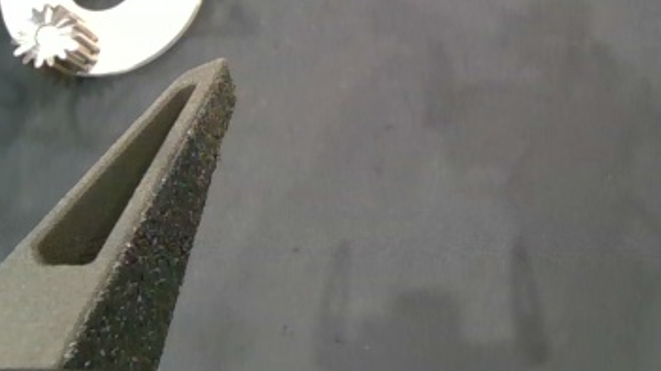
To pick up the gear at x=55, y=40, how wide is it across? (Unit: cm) About 4.0 cm.
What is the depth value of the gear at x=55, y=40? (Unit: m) About 0.402 m.
